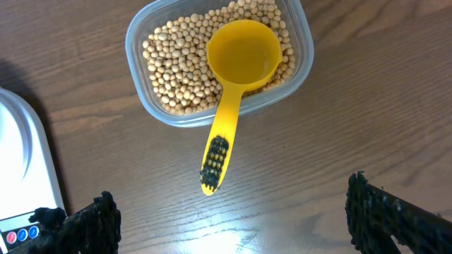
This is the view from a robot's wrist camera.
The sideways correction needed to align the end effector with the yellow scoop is 1.8 cm right.
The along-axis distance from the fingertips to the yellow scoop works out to 15.5 cm.
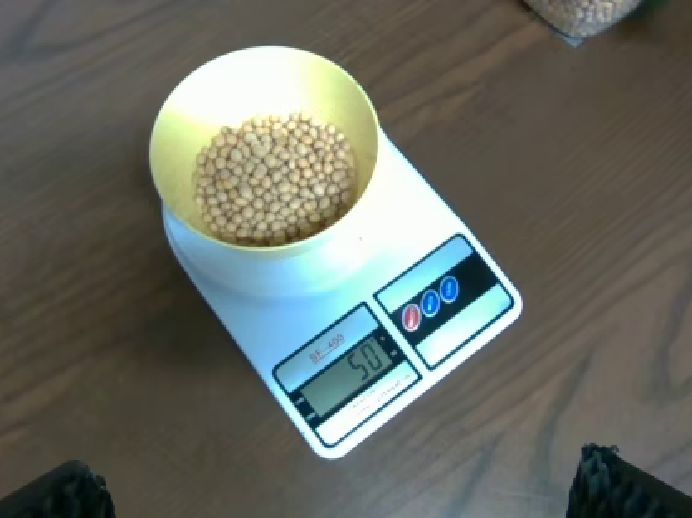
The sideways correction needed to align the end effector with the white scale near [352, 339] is 0.8 cm right.
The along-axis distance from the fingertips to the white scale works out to 19.8 cm.
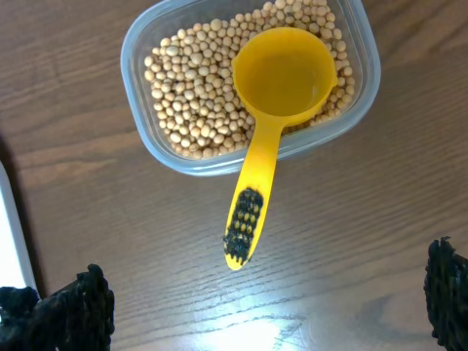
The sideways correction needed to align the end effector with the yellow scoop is 1.8 cm right.
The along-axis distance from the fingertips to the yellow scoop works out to 15.6 cm.
